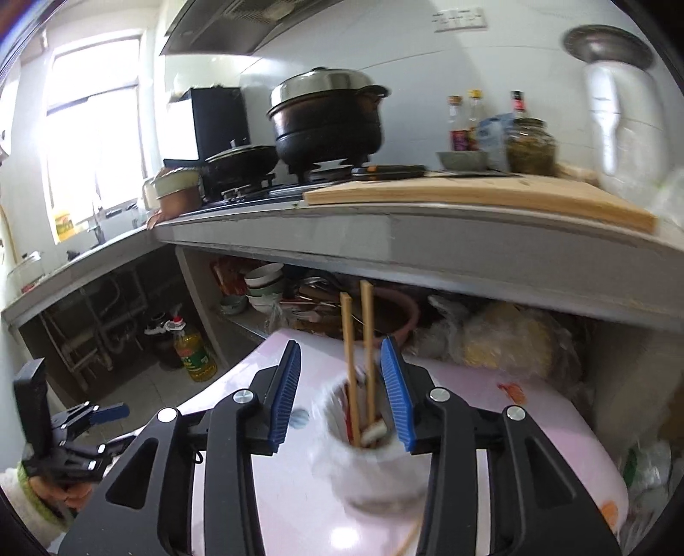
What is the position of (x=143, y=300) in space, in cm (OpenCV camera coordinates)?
(-109.6, 10.3, 117.8)

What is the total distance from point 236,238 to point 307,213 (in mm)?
214

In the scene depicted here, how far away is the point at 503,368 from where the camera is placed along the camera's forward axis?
369 mm

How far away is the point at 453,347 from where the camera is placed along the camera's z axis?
497 mm

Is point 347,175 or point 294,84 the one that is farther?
point 347,175

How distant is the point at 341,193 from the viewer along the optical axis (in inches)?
12.04

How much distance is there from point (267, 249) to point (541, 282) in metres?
0.400

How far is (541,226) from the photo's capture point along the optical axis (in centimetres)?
17.7

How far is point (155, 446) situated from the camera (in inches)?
2.09

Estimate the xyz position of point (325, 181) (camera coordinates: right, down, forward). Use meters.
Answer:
(-0.031, -0.225, 0.554)

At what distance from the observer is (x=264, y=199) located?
49.7 centimetres

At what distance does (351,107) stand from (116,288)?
4.724ft

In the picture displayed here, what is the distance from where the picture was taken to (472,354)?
0.426m

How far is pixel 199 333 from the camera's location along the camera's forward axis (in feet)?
3.687

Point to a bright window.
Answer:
(94, 124)

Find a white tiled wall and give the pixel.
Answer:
[427, 56]

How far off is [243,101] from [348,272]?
4.009 ft

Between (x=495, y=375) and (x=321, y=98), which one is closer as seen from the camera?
(x=495, y=375)

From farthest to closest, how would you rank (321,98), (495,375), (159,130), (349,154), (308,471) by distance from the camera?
(159,130), (349,154), (321,98), (495,375), (308,471)
